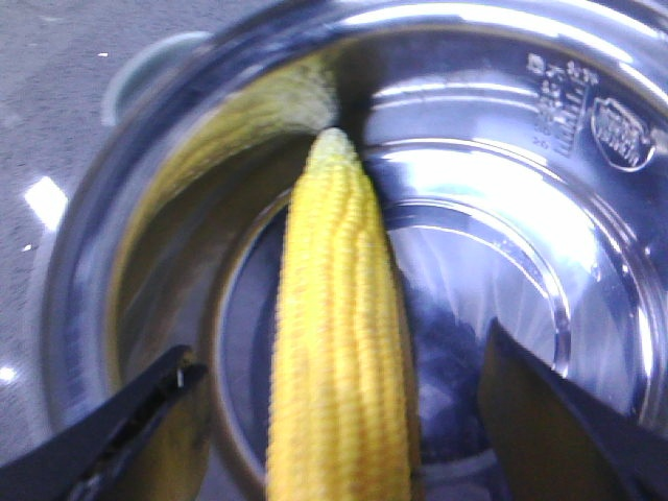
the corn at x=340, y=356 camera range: 18.6 centimeters.
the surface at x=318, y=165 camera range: 22.9 centimeters.
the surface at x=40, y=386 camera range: 16.3 centimeters.
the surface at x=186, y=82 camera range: 20.8 centimeters.
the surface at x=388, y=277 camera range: 21.1 centimeters.
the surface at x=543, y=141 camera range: 22.3 centimeters.
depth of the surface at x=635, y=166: 19.0 centimeters.
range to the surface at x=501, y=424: 10.3 centimeters.
